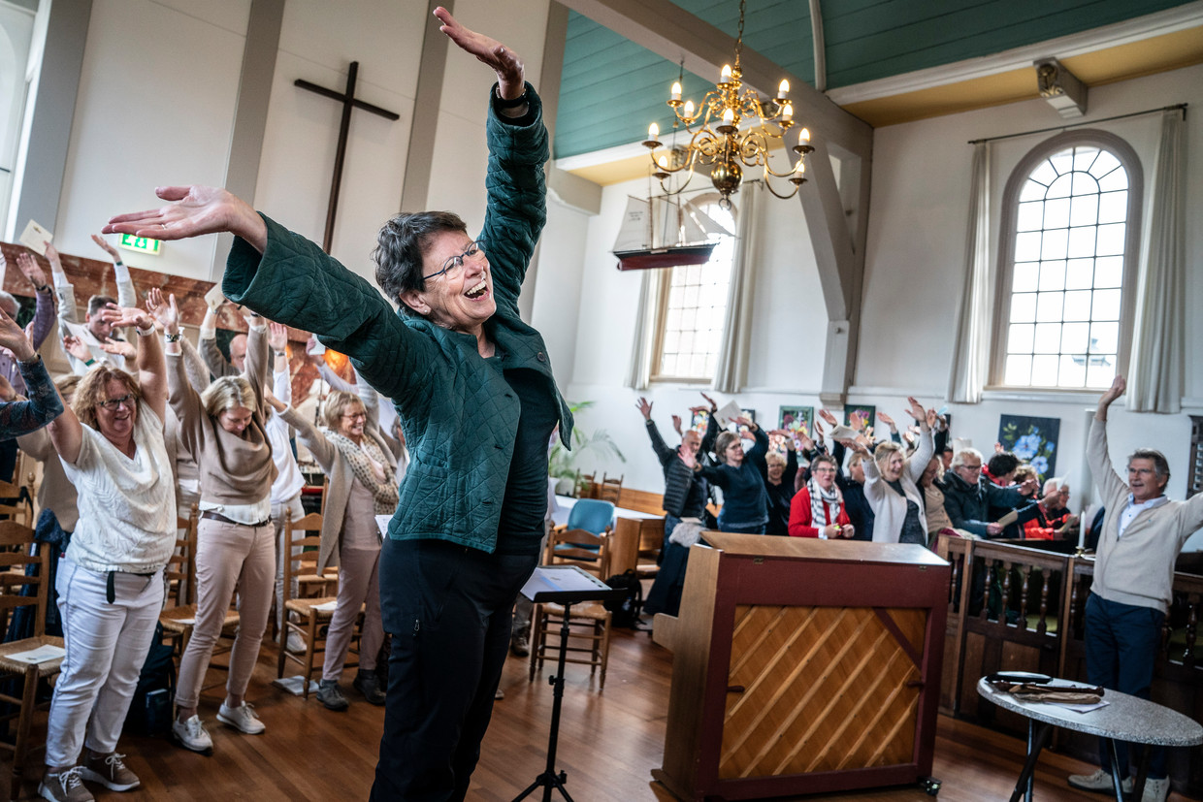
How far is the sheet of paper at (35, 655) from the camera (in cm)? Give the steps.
Edge pixels: (5, 656), (65, 651)
True span ≈ 21.6 cm
Apparent span = √((65 − 5)² + (656 − 651)²) = 60 px
Focal length ≈ 840 px
Depth = focal length × true span ÷ apparent span = 840 × 21.6 ÷ 60 = 302.4 cm
